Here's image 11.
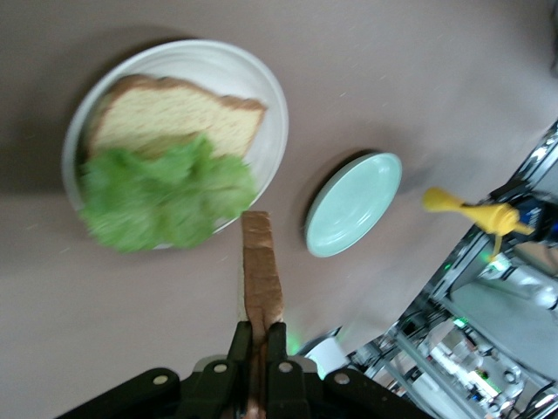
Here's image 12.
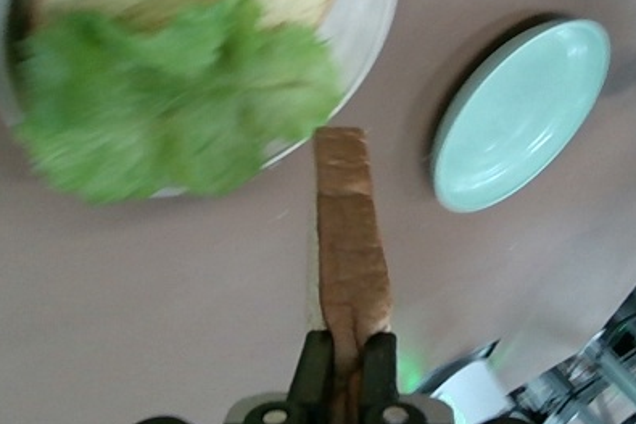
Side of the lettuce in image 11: left.
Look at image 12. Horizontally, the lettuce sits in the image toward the left.
